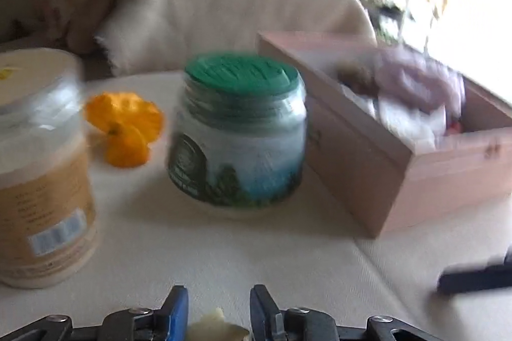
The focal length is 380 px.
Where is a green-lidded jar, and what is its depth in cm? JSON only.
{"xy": [236, 151], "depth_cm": 19.1}
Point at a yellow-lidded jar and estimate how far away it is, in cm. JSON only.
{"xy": [7, 119], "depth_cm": 12.1}
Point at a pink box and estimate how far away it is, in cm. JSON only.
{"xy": [391, 183], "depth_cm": 19.8}
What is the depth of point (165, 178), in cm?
25.3
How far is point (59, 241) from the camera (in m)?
0.17
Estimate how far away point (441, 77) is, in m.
0.28
